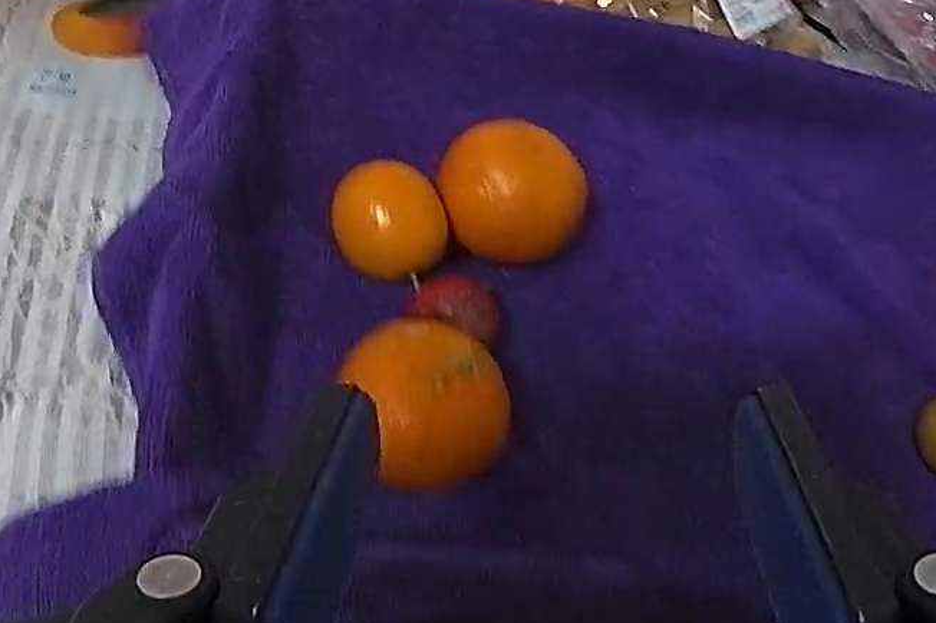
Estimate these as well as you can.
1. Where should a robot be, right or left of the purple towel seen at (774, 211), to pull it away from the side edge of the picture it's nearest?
left
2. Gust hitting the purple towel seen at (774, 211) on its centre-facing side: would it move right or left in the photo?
right
